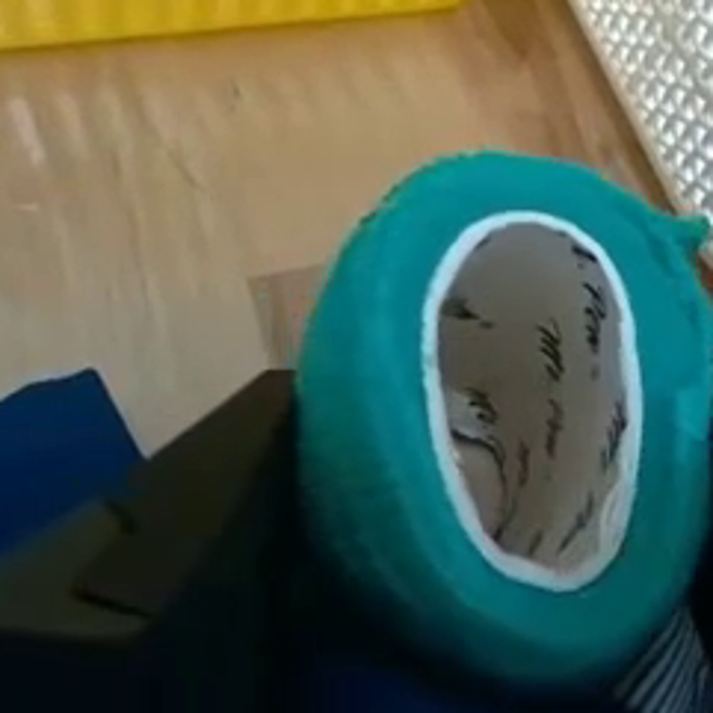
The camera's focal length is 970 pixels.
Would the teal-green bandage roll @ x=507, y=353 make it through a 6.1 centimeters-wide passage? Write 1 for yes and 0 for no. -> 1
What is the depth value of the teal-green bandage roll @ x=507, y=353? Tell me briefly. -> Its depth is about 10 centimeters.
